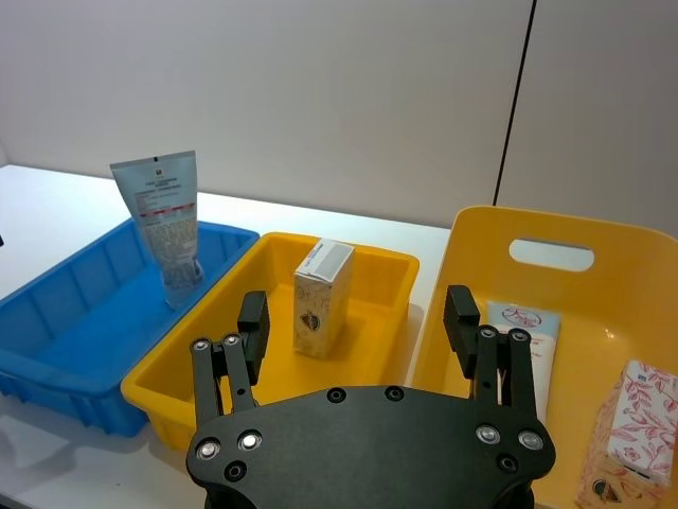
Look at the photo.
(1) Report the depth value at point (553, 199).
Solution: 51.8 cm.
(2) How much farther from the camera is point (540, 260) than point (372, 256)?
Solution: 11.2 cm.
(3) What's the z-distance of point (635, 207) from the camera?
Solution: 49.2 cm.
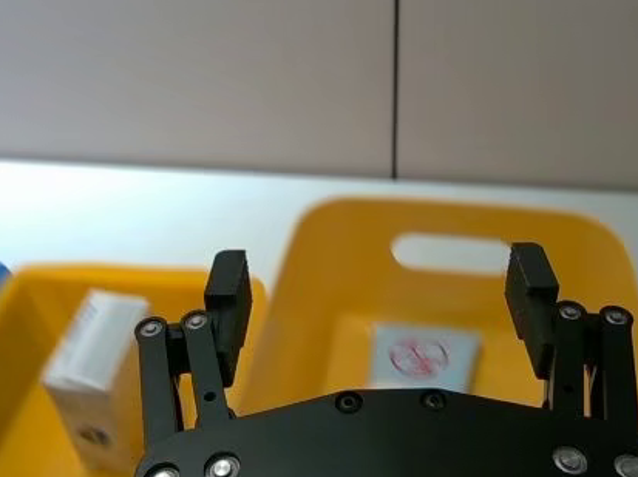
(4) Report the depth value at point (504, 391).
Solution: 39.6 cm.
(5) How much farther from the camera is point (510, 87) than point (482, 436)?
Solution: 33.6 cm.
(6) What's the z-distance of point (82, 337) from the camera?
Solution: 32.3 cm.
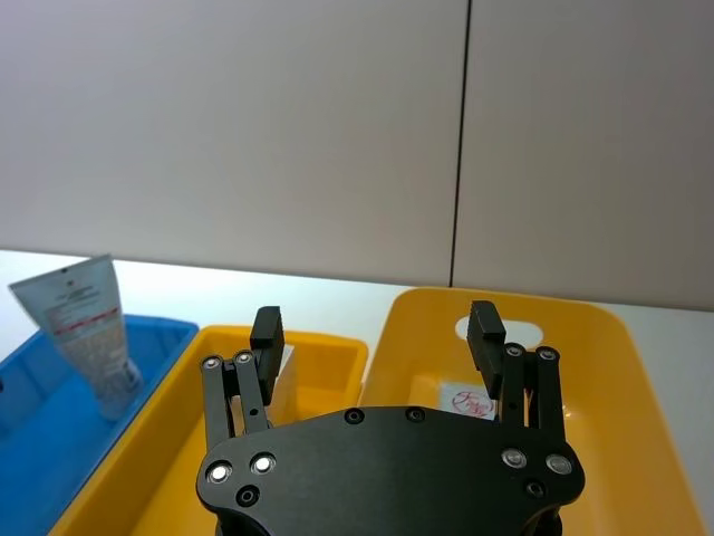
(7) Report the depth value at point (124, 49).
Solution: 48.3 cm.
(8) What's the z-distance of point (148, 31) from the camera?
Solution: 46.5 cm.
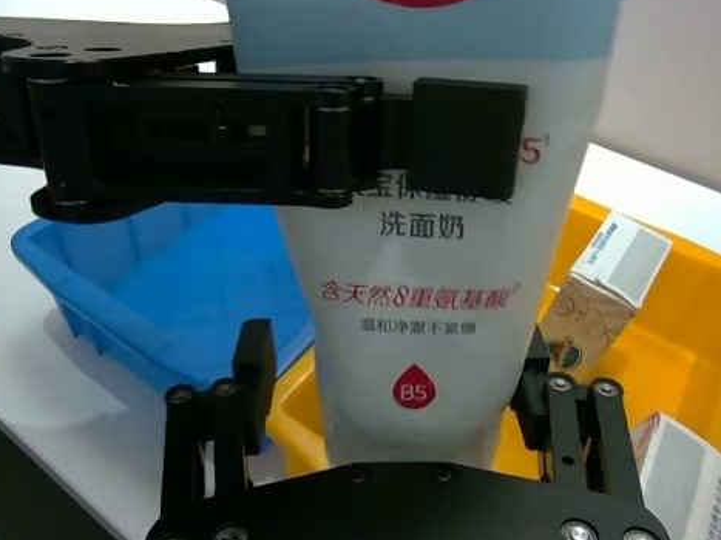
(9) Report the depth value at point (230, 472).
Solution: 13.4 cm.
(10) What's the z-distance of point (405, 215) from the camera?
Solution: 10.3 cm.
